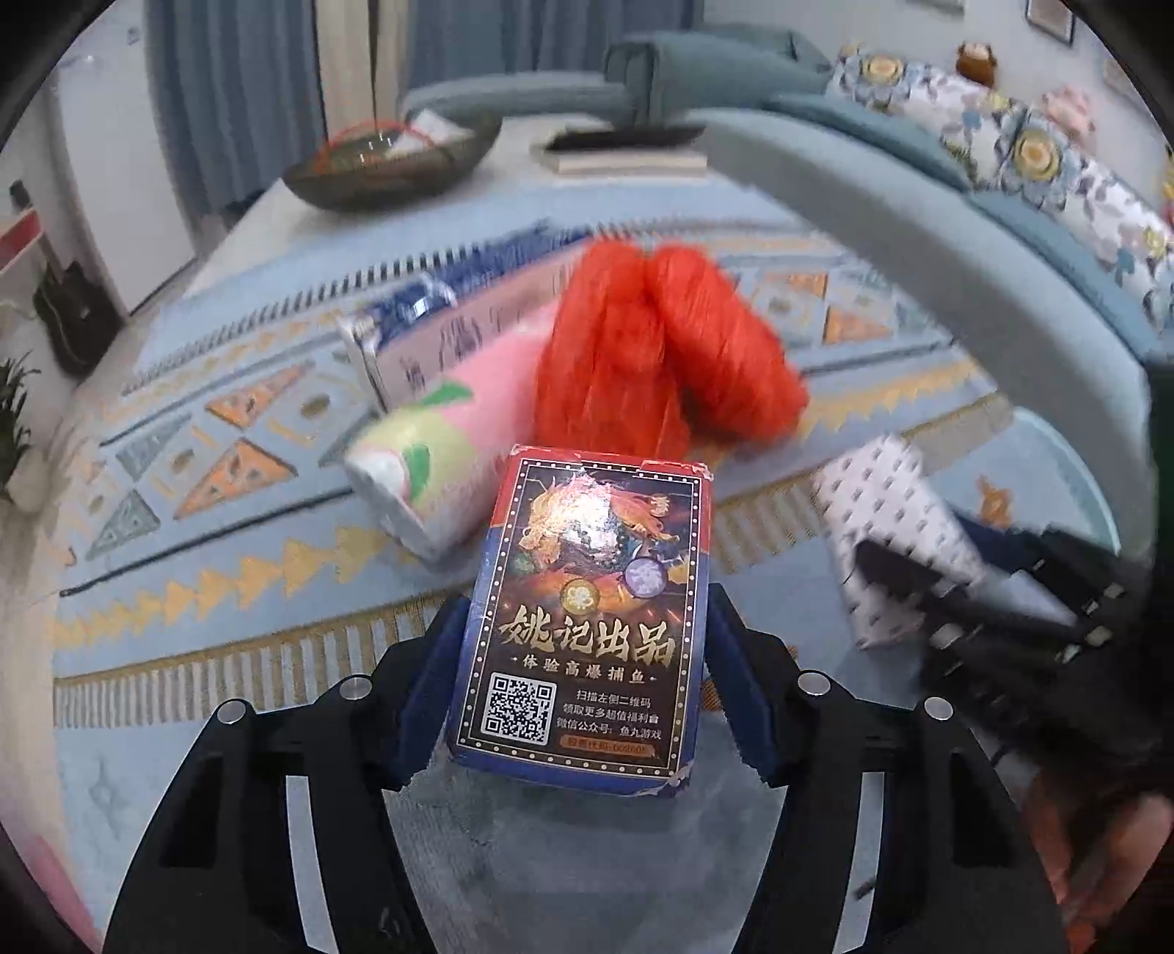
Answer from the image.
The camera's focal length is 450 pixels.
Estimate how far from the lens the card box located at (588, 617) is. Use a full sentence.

The card box located at (588, 617) has a depth from the camera of 4.0 inches.

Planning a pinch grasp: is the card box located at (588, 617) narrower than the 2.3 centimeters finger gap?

Nope.

